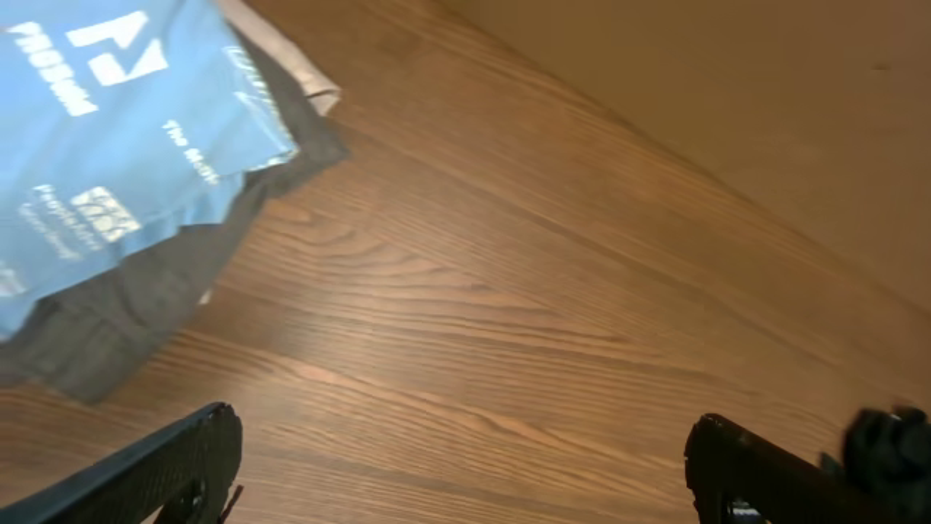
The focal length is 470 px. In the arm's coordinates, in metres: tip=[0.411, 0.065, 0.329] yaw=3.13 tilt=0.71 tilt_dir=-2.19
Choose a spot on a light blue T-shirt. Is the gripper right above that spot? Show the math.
Light blue T-shirt: at (101, 131)
Spot straight below the gripper: (290, 341)
Error right in the image: about -0.118 m
Error up in the image: about 0.127 m
Image right, in the arm's axes = (cos(yaw), sin(yaw)) = (cos(3.13), sin(3.13)) = (-1.000, 0.012)
Image up, in the arm's axes = (-sin(yaw), cos(yaw)) = (-0.012, -1.000)
Move = error right * image right + error up * image up = -0.118 * (-1.000, 0.012) + 0.127 * (-0.012, -1.000) = (0.116, -0.128) m
Goal = tip + move = (0.411, 0.065) + (0.116, -0.128) = (0.527, -0.063) m
Distance to move = sqrt(0.116^2 + (-0.128)^2) = 0.173 m
Lined up (within 0.02 m)? 0.173 >= 0.02, so no
